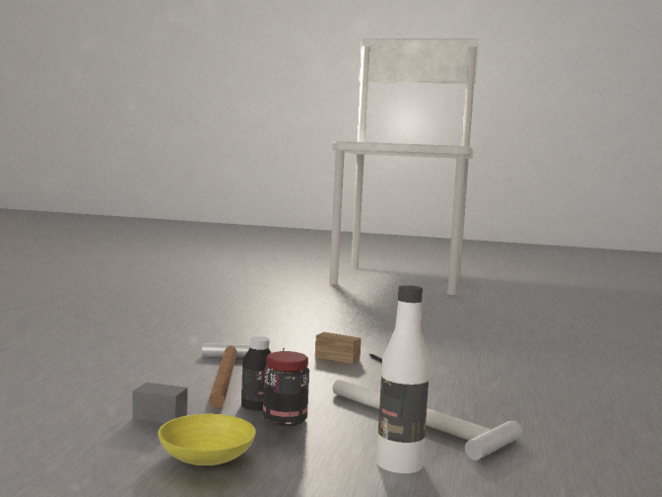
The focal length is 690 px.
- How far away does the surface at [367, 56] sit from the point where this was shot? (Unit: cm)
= 252.1
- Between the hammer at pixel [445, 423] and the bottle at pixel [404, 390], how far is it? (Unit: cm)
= 18.0
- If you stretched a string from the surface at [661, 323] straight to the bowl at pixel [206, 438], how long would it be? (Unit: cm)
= 142.3
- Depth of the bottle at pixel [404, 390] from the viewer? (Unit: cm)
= 85.4
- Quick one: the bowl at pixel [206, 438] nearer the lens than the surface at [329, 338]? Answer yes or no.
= Yes.
